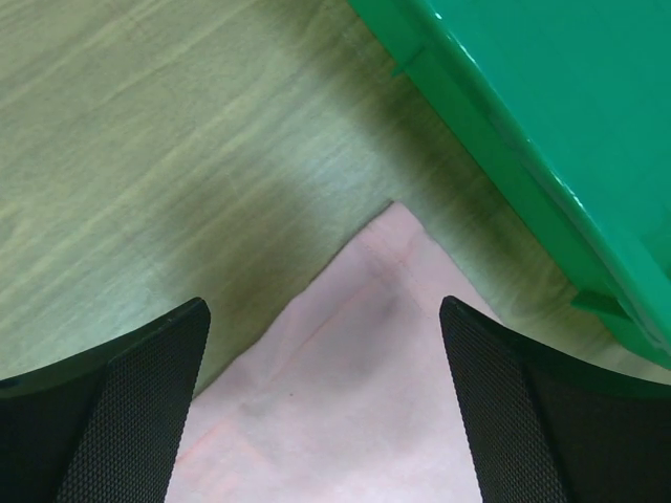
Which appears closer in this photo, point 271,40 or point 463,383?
point 463,383

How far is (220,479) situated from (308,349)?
6.7 centimetres

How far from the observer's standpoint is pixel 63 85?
149mm

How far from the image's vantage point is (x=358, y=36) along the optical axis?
16.4 centimetres

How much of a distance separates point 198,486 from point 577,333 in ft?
0.602

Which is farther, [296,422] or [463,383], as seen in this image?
[296,422]

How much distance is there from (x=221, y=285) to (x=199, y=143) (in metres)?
0.056

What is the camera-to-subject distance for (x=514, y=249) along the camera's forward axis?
0.603 ft

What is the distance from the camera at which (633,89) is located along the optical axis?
185 mm

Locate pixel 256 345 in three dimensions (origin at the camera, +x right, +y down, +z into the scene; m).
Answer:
(-0.034, 0.038, 0.169)

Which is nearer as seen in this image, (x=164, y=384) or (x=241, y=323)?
(x=164, y=384)

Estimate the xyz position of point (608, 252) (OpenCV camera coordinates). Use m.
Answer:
(0.080, -0.001, 0.121)

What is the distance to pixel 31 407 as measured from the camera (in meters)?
0.065

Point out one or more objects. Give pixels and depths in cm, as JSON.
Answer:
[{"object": "tray", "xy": [503, 84], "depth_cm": 10.9}]

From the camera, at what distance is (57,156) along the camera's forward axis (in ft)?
0.494

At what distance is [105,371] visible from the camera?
0.280 feet

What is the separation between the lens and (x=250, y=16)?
15.6 cm

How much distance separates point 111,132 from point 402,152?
0.371 feet
